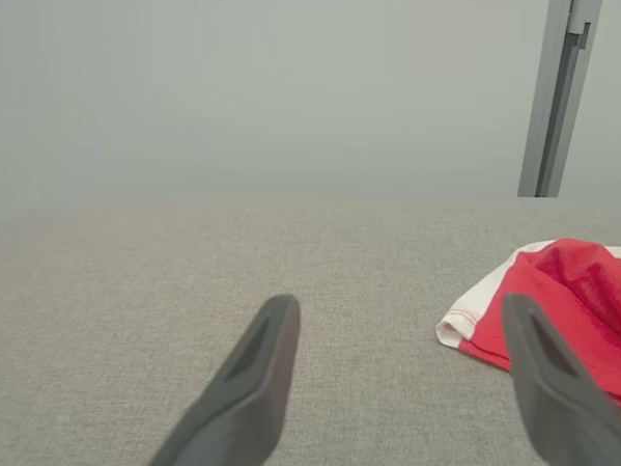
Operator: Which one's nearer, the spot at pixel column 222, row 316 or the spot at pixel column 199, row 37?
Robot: The spot at pixel column 222, row 316.
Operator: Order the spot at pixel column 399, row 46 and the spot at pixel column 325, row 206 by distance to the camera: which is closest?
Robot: The spot at pixel column 325, row 206.
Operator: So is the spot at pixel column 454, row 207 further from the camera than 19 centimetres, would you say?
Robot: Yes.
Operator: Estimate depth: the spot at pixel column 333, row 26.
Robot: 68.5 centimetres.
